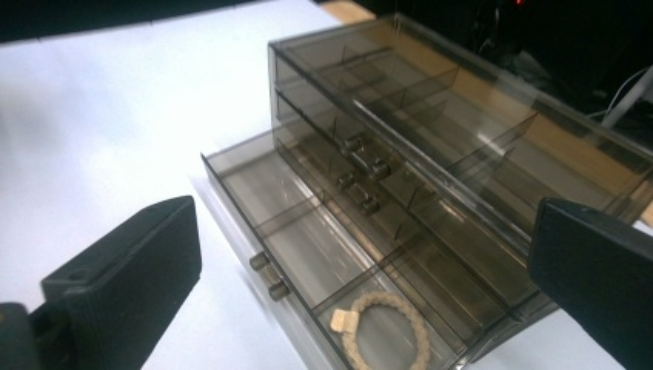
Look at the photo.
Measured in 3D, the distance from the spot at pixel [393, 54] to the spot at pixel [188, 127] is 20.9 cm.
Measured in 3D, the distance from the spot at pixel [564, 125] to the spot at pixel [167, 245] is 24.7 cm.
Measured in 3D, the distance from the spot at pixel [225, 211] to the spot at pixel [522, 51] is 214.0 cm.
